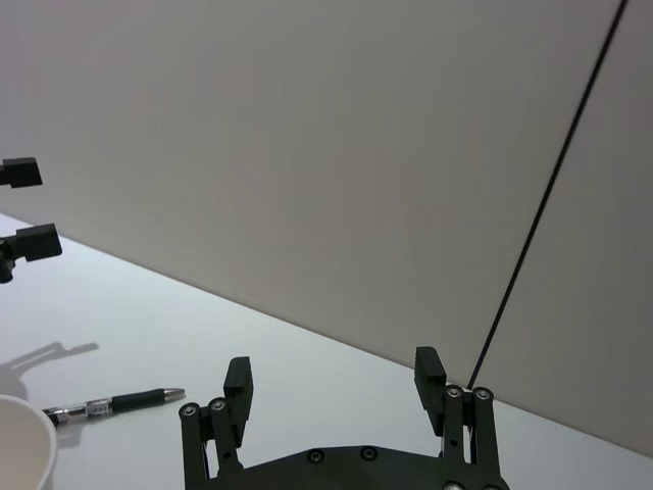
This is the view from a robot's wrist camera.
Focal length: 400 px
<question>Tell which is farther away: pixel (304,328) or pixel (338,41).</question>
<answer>Pixel (304,328).</answer>
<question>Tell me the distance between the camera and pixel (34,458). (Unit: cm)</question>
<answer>Around 18.0 cm.</answer>
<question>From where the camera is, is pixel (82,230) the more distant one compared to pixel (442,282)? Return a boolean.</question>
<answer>True</answer>
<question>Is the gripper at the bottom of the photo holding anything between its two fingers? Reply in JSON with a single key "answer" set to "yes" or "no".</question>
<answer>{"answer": "no"}</answer>
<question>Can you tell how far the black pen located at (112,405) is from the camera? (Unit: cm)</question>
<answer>Around 30.5 cm.</answer>
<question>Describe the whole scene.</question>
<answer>A black robotic gripper with its fingers open reaches in over a white surface, with a plain greyish wall or panel behind it marked by a dark diagonal line. On the left, a pen lies next to a white, round-rimmed container that is partly out of view. Part of another black mechanism also pokes in from the left edge.</answer>
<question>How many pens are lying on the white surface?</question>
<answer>There is one pen on the surface.</answer>
